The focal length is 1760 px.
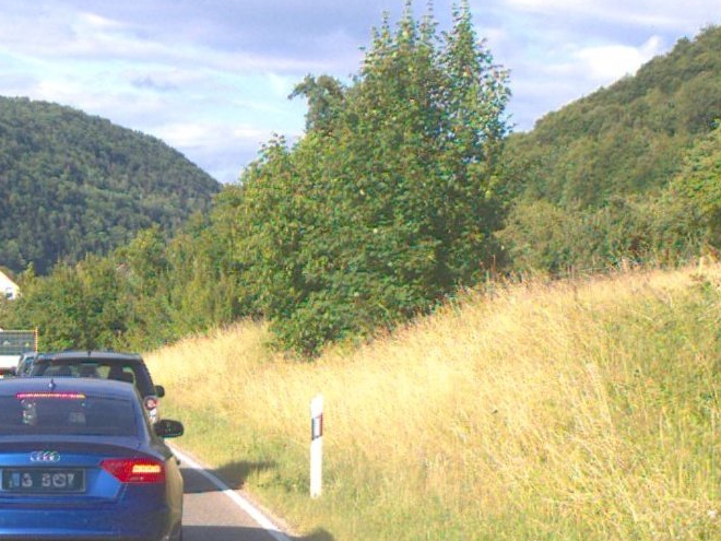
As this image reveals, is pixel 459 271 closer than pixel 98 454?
No

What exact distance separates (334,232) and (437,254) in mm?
2789

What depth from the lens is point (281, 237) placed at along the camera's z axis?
4680 cm

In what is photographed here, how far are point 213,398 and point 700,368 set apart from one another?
81.1ft

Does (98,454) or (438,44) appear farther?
(438,44)

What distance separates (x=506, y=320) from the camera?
104 ft

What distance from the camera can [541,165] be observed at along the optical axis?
41.7m

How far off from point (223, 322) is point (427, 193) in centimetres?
3100

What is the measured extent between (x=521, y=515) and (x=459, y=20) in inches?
1126

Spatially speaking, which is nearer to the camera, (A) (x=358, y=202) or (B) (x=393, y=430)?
(B) (x=393, y=430)

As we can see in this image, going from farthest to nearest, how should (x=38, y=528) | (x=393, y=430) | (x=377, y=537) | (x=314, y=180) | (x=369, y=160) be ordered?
(x=314, y=180) → (x=369, y=160) → (x=393, y=430) → (x=377, y=537) → (x=38, y=528)

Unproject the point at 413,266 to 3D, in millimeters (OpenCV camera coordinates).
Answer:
(1203, -90, 40817)

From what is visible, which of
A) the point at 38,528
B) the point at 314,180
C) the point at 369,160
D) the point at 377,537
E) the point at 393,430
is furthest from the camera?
the point at 314,180

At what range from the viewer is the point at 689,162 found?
64.5 meters

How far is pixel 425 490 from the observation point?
52.2 ft

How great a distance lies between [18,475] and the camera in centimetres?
1090

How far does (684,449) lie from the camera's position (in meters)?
15.5

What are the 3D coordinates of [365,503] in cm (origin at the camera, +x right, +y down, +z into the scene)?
(5, 215, 1716)

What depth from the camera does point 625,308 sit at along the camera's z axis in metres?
28.5

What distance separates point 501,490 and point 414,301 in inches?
989

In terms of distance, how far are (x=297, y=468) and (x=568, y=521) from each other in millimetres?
7472

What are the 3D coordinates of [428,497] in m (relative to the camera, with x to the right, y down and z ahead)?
(0.63, 1.98, 16.23)

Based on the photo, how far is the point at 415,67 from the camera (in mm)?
40464
